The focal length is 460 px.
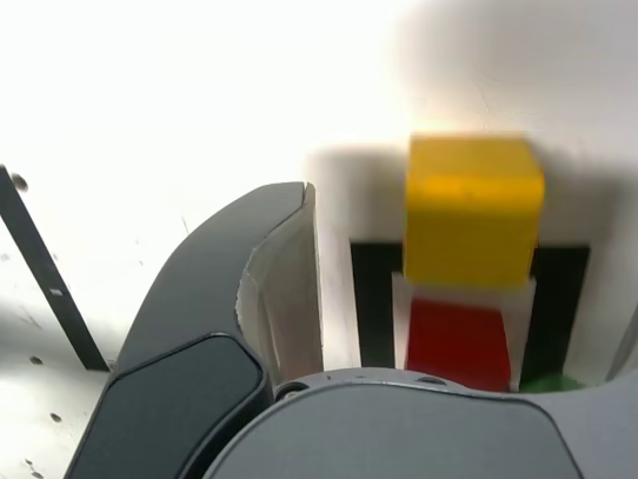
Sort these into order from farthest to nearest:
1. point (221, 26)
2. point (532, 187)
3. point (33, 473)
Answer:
point (33, 473) > point (221, 26) > point (532, 187)

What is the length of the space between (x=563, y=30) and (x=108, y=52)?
0.17 metres

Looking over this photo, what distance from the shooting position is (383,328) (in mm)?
232

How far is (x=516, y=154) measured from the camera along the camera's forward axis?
0.15 meters

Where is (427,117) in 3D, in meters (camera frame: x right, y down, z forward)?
(0.040, -0.045, 0.170)

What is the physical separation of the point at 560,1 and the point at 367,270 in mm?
125

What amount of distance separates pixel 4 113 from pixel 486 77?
0.21 m

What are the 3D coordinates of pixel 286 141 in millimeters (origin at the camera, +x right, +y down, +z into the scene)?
(-13, -40, 187)

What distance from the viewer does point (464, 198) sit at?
0.14 metres

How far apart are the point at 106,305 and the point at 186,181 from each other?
109 mm

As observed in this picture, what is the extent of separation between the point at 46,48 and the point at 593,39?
8.09 inches

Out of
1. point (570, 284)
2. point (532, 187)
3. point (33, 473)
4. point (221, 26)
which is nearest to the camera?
point (532, 187)

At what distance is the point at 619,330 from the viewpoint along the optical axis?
0.667 feet

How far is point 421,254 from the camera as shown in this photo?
15.6 cm

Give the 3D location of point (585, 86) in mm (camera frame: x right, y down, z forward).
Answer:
(89, -51, 153)

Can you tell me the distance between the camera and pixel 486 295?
20.8 centimetres

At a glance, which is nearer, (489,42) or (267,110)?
(489,42)

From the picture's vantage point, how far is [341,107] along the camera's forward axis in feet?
0.57

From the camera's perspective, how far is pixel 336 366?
253 millimetres

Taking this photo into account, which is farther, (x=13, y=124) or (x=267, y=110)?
(x=13, y=124)

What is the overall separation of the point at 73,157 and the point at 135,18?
7.7 centimetres

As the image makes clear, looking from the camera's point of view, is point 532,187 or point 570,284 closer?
point 532,187

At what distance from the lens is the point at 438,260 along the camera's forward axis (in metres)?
0.16
